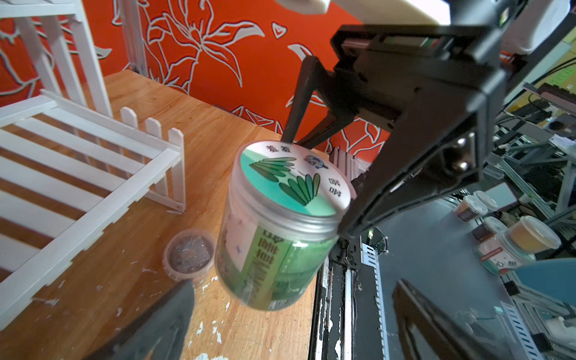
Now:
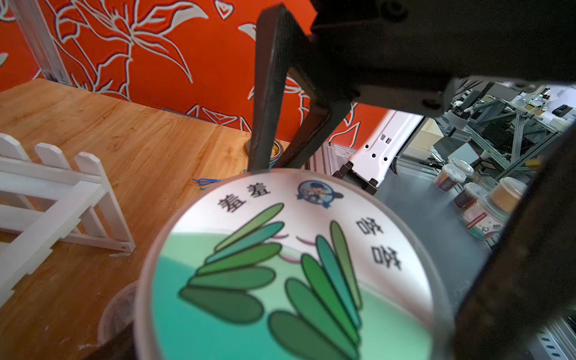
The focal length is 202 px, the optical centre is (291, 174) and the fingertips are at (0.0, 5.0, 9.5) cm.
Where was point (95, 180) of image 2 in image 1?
[177, 149]
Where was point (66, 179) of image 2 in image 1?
[158, 145]
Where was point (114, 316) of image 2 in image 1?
[172, 251]
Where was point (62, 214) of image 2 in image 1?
[156, 168]
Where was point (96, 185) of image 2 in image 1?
[177, 153]
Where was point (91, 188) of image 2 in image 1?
[174, 154]
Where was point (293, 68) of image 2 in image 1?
[317, 90]
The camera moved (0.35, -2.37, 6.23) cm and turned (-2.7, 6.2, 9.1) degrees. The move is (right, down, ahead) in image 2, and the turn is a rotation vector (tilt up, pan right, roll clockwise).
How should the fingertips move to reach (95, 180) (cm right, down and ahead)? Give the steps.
Same point in image 1: (177, 149)
Lens distortion: small
Corrected for the turn = (177, 149) rotated by (2.7, -6.2, -9.1) degrees = (142, 159)
Disparity in x = 142 − 95 = 47 px
Pixels from centre = 142 − 291 = -149 px
Depth = (focal length × move right − pixels from centre × move ahead) / disparity = (202 × 0.35 − (-149) × 6.23) / 47 = (70.7 − (-928.27)) / 47 = 998.97 / 47 = 21.3 cm
Right of the camera = (x − centre x) × depth / focal length = (95 − 291) × 21.3 / 202 = -20.7 cm
Down from the camera = (y − centre y) × depth / focal length = (180 − 174) × 21.3 / 202 = 0.6 cm
Offset = (right, down, depth) − fingertips = (-20.7, 0.6, 21.3) − (0.0, 5.0, 9.5) = (-20.7, -4.4, 11.8) cm
Between the fingers? no
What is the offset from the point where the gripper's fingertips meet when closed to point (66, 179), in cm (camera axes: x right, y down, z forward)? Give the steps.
Same point in image 1: (158, 145)
Lens distortion: small
Corrected for the turn = (158, 145) rotated by (2.7, -6.2, -9.1) degrees = (119, 158)
Disparity in x = 119 − 66 = 53 px
Pixels from centre = 119 − 291 = -172 px
Depth = (focal length × move right − pixels from centre × move ahead) / disparity = (202 × 0.35 − (-172) × 6.23) / 53 = (70.7 − (-1071.56)) / 53 = 1142.26 / 53 = 21.6 cm
Right of the camera ≈ -24.2 cm
Down from the camera ≈ 0.6 cm
Offset = (right, down, depth) − fingertips = (-24.2, 0.6, 21.6) − (0.0, 5.0, 9.5) = (-24.2, -4.4, 12.1) cm
Between the fingers? no
